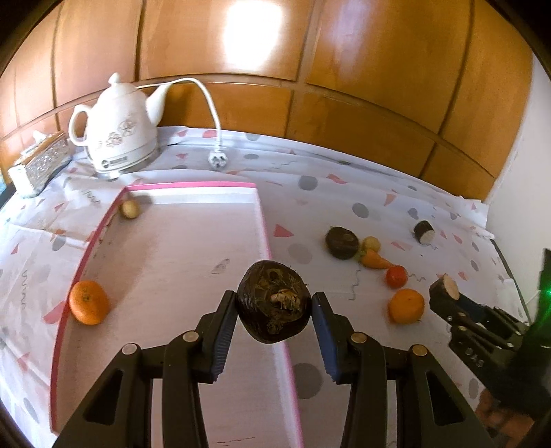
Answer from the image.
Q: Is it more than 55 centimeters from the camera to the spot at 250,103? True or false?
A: false
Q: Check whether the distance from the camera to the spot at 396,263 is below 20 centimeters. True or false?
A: false
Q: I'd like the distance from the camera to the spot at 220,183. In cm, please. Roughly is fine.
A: 26
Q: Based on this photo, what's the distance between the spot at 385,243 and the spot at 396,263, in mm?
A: 38
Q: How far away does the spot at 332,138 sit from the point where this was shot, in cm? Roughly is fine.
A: 43
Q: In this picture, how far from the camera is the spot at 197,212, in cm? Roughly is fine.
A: 25
